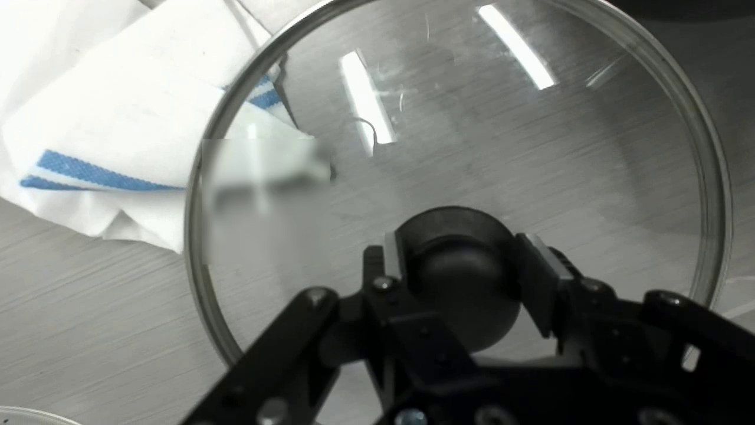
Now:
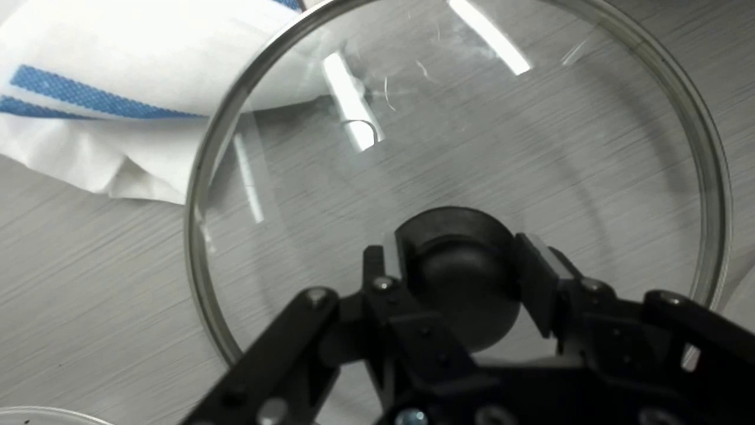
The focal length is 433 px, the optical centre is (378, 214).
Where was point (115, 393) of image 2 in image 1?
[90, 398]
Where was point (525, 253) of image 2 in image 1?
on the gripper
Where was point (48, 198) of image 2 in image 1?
[42, 231]
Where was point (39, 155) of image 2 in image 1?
[47, 206]
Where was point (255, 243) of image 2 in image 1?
[226, 281]
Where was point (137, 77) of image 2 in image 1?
[142, 161]
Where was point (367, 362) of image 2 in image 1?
on the gripper
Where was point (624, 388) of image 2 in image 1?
on the gripper
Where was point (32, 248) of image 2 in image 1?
[24, 272]
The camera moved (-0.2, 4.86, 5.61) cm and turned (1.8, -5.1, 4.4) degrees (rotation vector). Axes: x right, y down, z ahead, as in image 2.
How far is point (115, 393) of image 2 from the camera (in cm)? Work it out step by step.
In image 1: (90, 398)
Lens distortion: small
With the camera's turn undone = (90, 398) rotated by (-1.8, 5.1, -4.4) degrees = (154, 424)
Shift in x = 154 - 115 = 39 px
Pixels from centre = 154 - 378 = -224 px
Depth = (focal length * move right - pixels from centre * move ahead) / shift = (433 * (-0.2) - (-224) * 5.61) / 39 = (-86.6 - (-1256.64)) / 39 = 1170.04 / 39 = 30.0 cm
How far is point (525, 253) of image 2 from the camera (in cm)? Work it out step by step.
In image 1: it moves with the camera, so can't triangulate
Depth: about 15.7 cm
